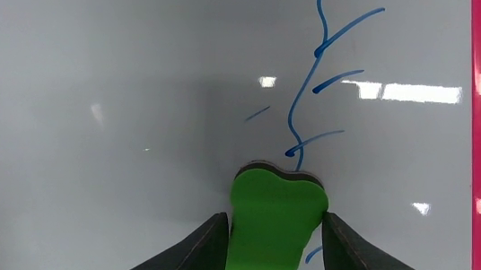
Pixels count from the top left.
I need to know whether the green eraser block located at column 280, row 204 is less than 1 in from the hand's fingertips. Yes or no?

yes

